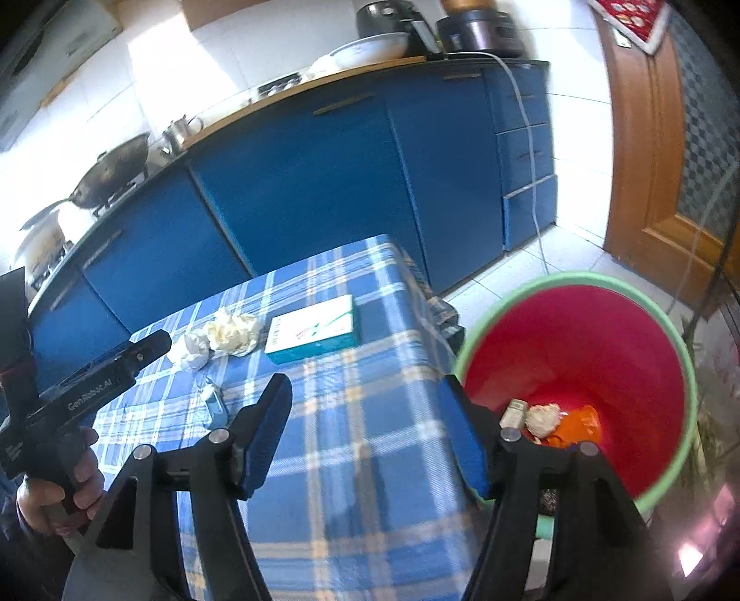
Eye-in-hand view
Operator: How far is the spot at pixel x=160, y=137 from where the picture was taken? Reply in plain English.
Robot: Roughly 69.6 centimetres from the viewpoint.
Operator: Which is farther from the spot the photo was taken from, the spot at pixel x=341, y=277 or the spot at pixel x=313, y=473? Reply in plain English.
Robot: The spot at pixel x=341, y=277 is further.
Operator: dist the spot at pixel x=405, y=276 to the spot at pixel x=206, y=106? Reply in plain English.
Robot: The distance is about 102.1 centimetres.
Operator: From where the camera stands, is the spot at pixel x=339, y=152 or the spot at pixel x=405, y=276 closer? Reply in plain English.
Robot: It's the spot at pixel x=405, y=276.
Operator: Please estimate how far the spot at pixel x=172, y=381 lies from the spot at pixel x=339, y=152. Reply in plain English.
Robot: Around 57.2 centimetres, point to point.
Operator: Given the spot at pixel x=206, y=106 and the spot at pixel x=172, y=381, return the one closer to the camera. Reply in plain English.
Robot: It looks like the spot at pixel x=172, y=381 is nearer.
